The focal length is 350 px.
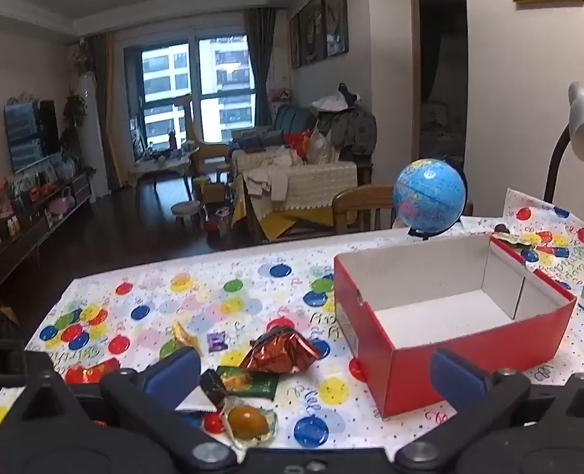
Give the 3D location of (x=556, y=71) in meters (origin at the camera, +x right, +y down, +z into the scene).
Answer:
(0.779, -0.530, 0.765)

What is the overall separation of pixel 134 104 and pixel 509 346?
534.5 centimetres

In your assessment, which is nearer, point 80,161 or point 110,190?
point 80,161

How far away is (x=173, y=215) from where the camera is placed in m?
3.082

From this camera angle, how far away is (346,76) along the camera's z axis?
2557mm

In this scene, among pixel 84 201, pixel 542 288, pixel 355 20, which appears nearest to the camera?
pixel 542 288

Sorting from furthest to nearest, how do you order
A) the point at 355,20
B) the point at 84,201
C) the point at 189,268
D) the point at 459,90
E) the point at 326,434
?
the point at 459,90 → the point at 84,201 → the point at 355,20 → the point at 189,268 → the point at 326,434

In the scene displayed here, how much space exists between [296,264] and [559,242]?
612 millimetres

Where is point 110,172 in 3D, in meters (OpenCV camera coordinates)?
(-2.562, -0.944, 4.499)

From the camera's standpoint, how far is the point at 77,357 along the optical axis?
47.6 centimetres

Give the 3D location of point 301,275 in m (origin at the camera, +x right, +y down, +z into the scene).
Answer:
(0.017, 0.074, 0.674)

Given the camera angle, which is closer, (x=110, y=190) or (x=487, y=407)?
(x=487, y=407)

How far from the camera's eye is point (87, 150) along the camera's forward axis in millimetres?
4135

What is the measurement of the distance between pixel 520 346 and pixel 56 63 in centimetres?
519.8

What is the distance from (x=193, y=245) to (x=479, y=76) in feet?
7.469

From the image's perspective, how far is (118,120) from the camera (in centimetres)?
446.5

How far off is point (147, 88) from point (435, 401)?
533.0 centimetres

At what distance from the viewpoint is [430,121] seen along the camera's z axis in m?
4.795

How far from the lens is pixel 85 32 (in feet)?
11.793

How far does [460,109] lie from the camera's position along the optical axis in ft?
14.496

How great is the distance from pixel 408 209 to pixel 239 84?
188.70 inches

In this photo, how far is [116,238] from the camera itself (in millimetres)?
2959

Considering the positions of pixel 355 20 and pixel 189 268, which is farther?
pixel 355 20
